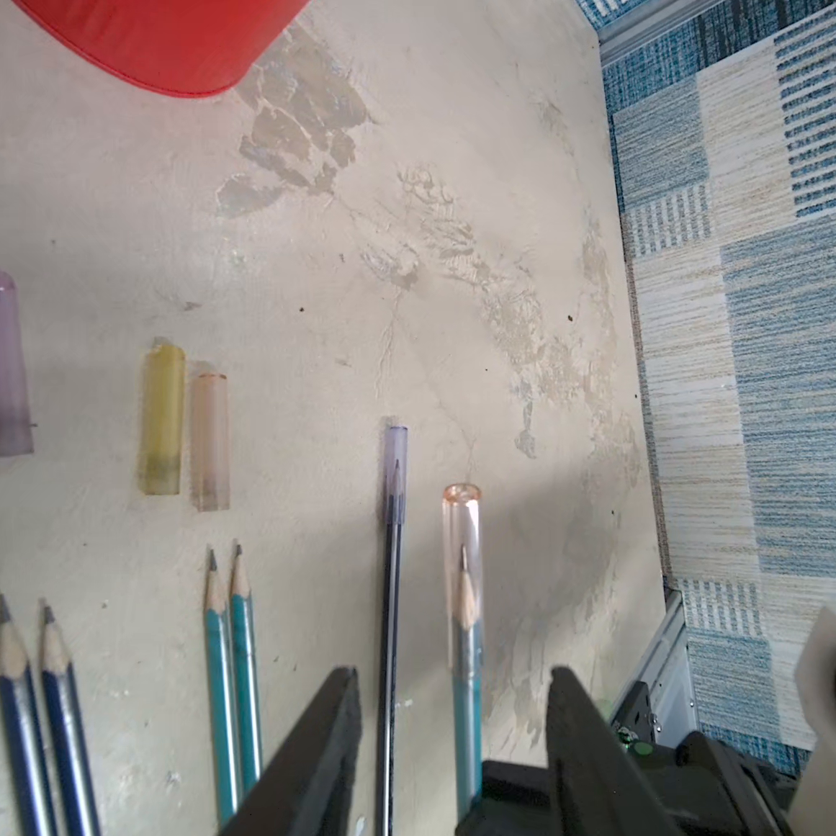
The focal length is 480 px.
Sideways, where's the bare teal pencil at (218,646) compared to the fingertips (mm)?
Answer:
86 millimeters left
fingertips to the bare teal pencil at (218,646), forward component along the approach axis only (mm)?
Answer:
58 millimeters
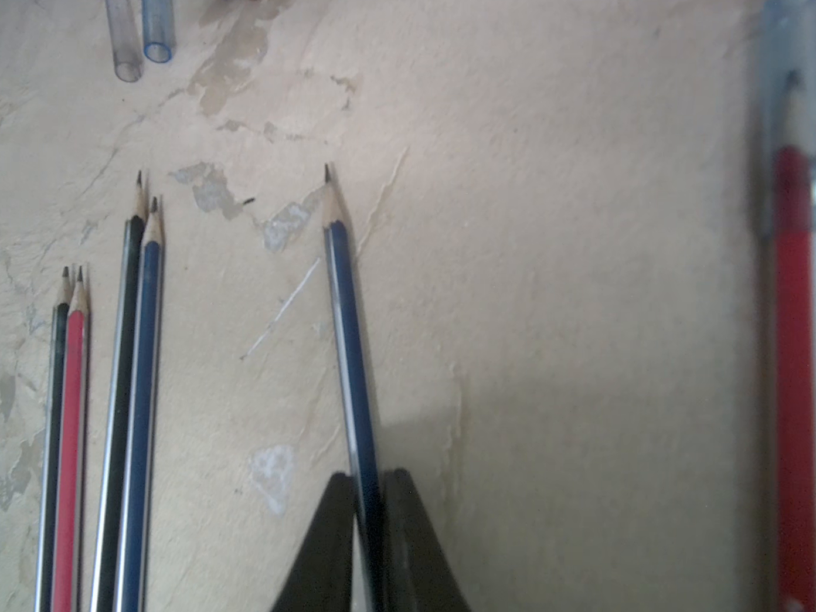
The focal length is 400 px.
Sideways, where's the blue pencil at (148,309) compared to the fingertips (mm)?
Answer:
81 millimeters left
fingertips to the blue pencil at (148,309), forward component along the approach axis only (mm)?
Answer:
59 millimeters
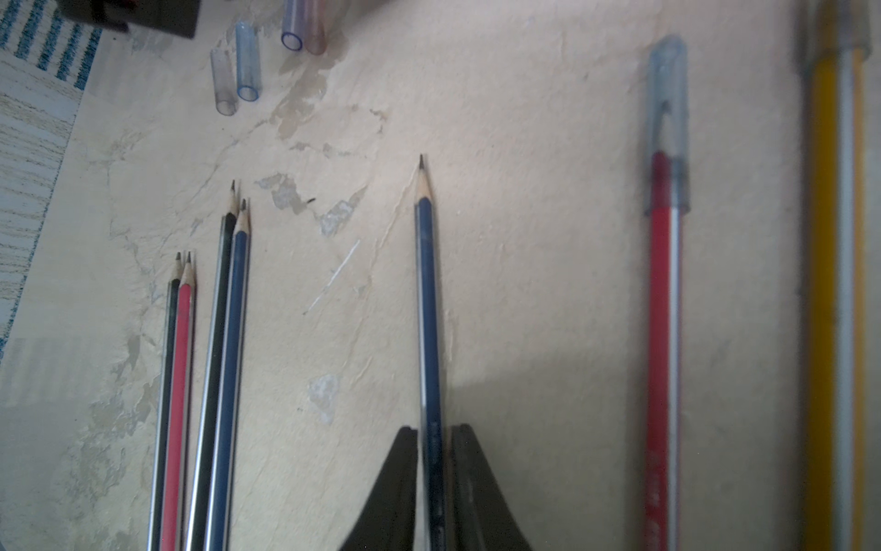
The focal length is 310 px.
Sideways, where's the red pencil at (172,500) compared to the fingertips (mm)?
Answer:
122 millimeters left
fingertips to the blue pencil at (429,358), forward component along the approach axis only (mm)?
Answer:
19 millimeters
